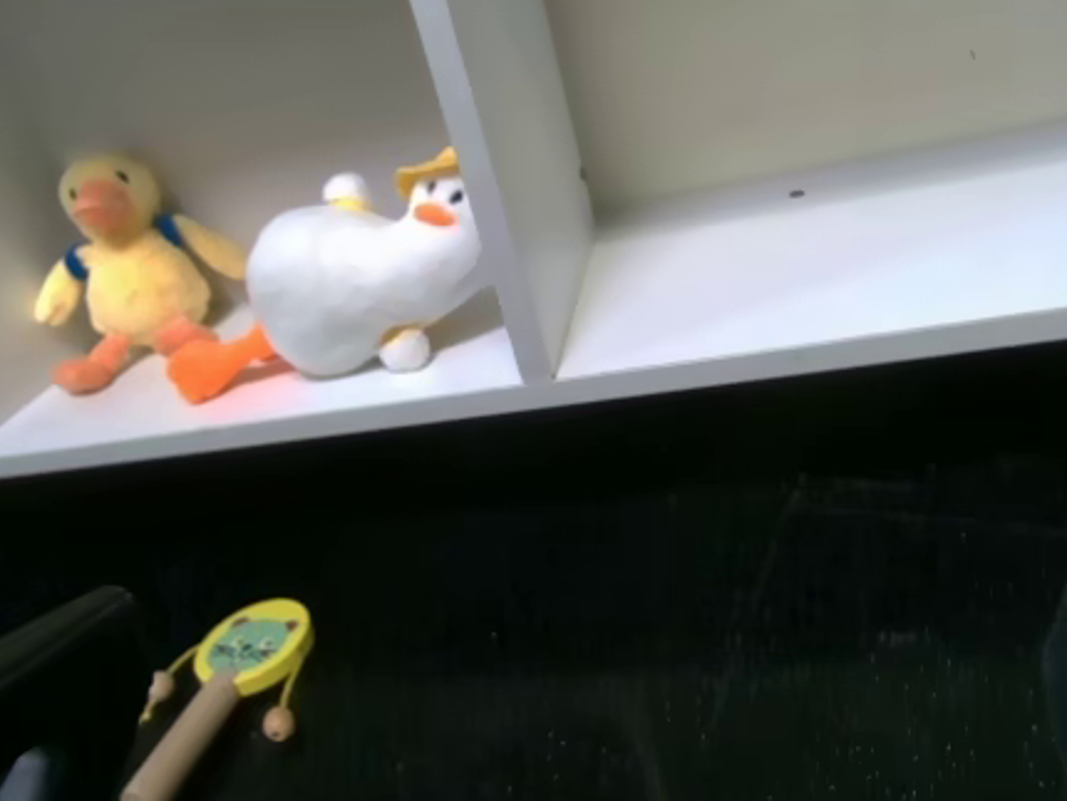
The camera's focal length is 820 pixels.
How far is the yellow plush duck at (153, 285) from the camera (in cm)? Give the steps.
True span ≈ 8.7 cm
Edge pixels: (56, 266), (209, 297)
Apparent span = √((209 − 56)² + (297 − 266)²) = 156 px
Distance from the camera = focal length × true span ÷ apparent span = 820 × 8.7 ÷ 156 = 45.7 cm
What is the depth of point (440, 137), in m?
0.455
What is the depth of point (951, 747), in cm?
24.3
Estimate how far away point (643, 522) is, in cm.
36.8
